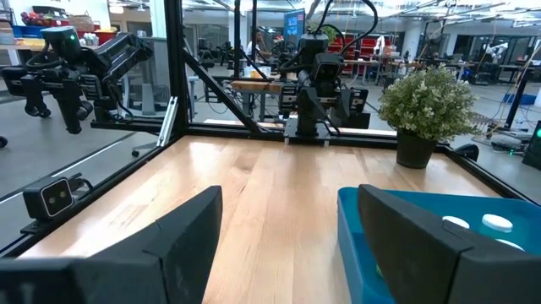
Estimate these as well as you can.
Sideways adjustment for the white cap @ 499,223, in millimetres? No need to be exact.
right 254 millimeters
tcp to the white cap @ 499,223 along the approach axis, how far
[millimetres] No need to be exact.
roughly 170 millimeters
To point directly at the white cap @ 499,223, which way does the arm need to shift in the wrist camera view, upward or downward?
down
